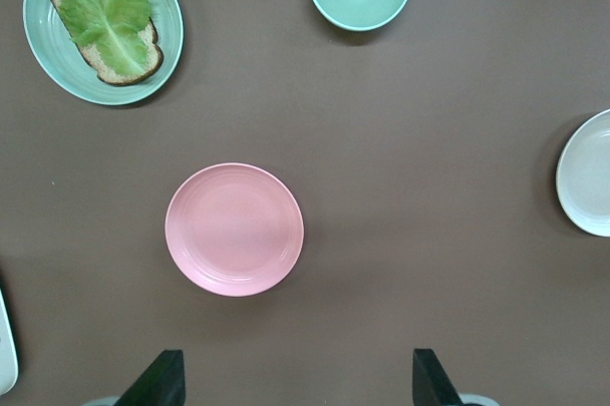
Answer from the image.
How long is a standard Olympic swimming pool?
50 metres
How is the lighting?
Soft and fairly even
Tell me how far the end effector's fingertips are from the pink plate at (233,229).
About 438 mm
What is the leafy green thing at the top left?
It is a piece of lettuce.
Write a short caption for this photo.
Several dishes sit on a brown surface, one holding bread topped with lettuce.
